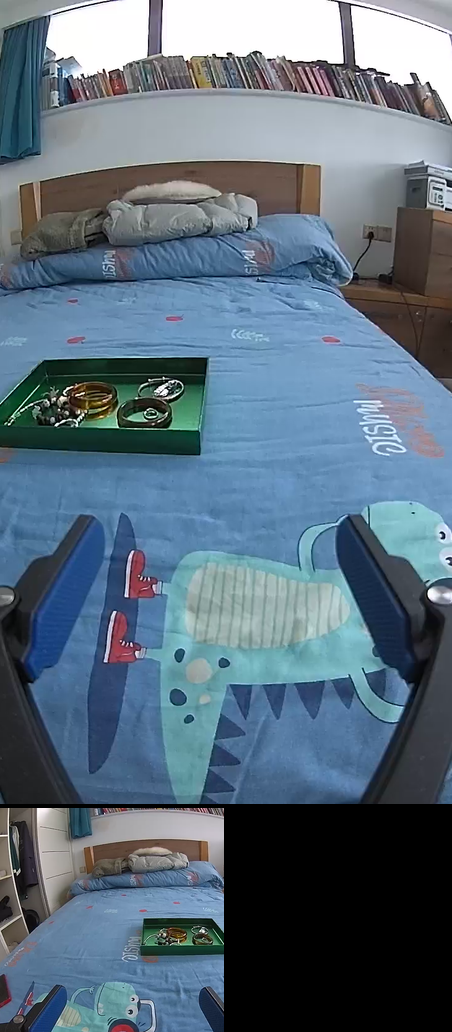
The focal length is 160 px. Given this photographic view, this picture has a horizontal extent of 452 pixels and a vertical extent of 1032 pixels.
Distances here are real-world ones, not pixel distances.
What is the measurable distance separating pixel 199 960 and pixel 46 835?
1.811 m

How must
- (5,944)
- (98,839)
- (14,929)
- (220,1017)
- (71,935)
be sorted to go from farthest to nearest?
(98,839) → (14,929) → (5,944) → (71,935) → (220,1017)

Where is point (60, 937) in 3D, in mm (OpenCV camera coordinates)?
(-238, 73, 687)

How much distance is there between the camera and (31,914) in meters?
1.526

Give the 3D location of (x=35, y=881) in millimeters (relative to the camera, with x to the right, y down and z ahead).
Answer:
(-777, -407, 1402)

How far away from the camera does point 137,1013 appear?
282 millimetres

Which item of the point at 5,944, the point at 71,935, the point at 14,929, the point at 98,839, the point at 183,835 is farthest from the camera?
the point at 98,839

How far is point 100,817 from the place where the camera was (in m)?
1.764

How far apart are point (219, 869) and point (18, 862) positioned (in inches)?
91.97

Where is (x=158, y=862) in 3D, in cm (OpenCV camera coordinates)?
(42.5, -56.1, 136.9)

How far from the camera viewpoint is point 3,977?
458 mm

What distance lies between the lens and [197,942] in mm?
453

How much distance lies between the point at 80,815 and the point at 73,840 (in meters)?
0.393

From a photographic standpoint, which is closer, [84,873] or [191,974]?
[191,974]

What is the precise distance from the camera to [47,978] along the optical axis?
0.432m

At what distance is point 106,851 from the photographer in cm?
187.5

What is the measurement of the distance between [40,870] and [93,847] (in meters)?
0.794

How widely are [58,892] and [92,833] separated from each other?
35.60 inches

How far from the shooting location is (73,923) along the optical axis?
810 millimetres

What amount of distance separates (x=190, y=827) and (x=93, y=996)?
210.0 centimetres

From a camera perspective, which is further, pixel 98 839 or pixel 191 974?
pixel 98 839

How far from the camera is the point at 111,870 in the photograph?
1.476 m

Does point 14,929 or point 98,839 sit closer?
point 14,929
